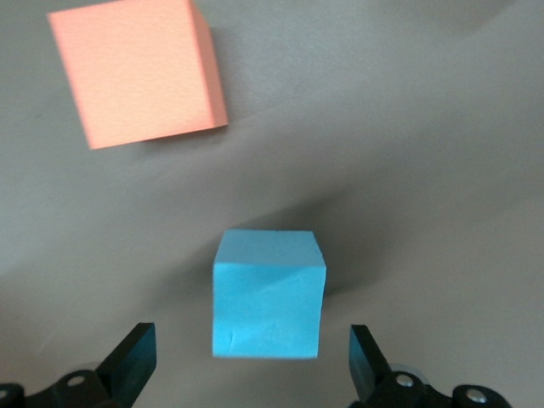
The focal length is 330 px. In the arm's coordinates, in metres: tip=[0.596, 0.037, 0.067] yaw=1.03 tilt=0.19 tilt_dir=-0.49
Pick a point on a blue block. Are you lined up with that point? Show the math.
Blue block: at (269, 293)
Going straight down, the gripper lands at: (255, 311)
Offset right in the image ≈ 0.009 m
Offset up in the image ≈ 0.011 m
Image right, in the arm's axes = (cos(yaw), sin(yaw)) = (cos(1.03), sin(1.03)) = (0.515, 0.857)
Image up, in the arm's axes = (-sin(yaw), cos(yaw)) = (-0.857, 0.515)
Move = offset right × image right + offset up × image up = 0.009 × (0.515, 0.857) + 0.011 × (-0.857, 0.515) = (-0.005, 0.013) m
New position = tip + move = (0.596, 0.037) + (-0.005, 0.013) = (0.591, 0.050) m
Distance to move = √((-0.005)² + 0.013²) = 0.014 m
Lined up (within 0.02 m)? 0.014 < 0.02, so yes
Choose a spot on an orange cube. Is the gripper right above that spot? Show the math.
Orange cube: at (136, 70)
Going straight down, the gripper lands at: (255, 311)
Offset right in the image ≈ -0.049 m
Offset up in the image ≈ 0.124 m
Image right, in the arm's axes = (cos(yaw), sin(yaw)) = (cos(1.03), sin(1.03)) = (0.515, 0.857)
Image up, in the arm's axes = (-sin(yaw), cos(yaw)) = (-0.857, 0.515)
Move = offset right × image right + offset up × image up = -0.049 × (0.515, 0.857) + 0.124 × (-0.857, 0.515) = (-0.132, 0.022) m
New position = tip + move = (0.596, 0.037) + (-0.132, 0.022) = (0.464, 0.059) m
Distance to move = √((-0.132)² + 0.022²) = 0.134 m
Lined up (within 0.02 m)? 0.134 ≥ 0.02, so no
